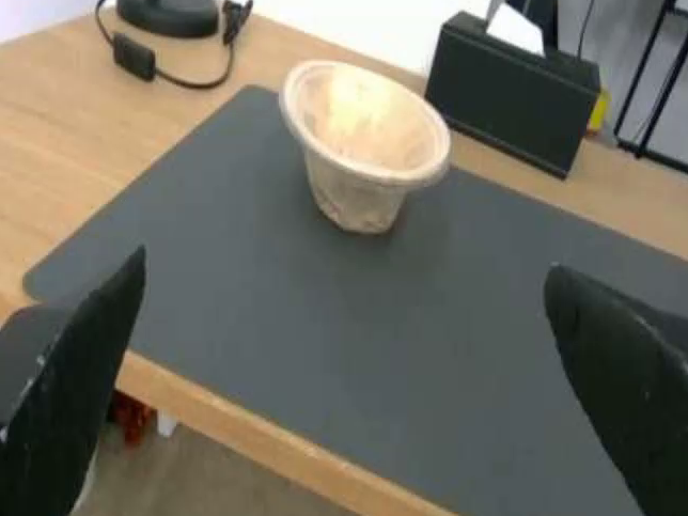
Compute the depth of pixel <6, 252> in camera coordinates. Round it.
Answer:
About 34 centimeters
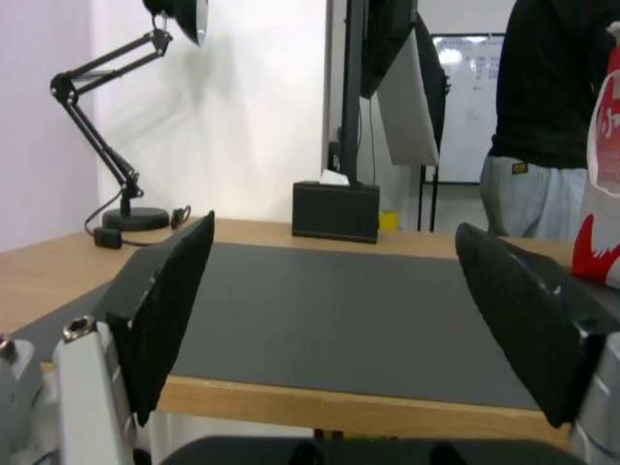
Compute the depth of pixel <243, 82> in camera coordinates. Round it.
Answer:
About 88 centimeters
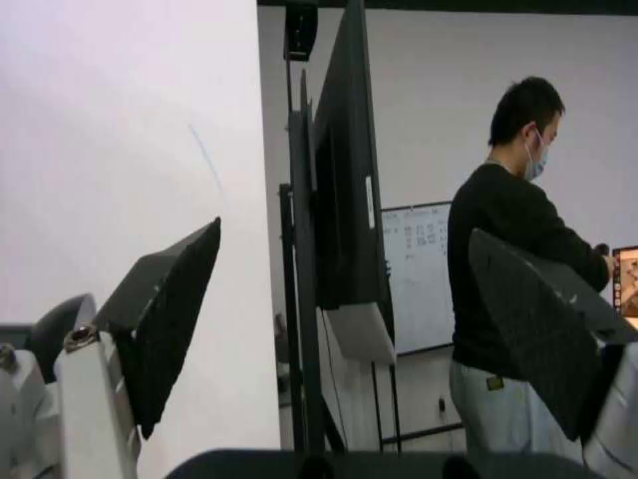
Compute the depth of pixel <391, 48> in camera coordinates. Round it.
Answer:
About 312 centimeters
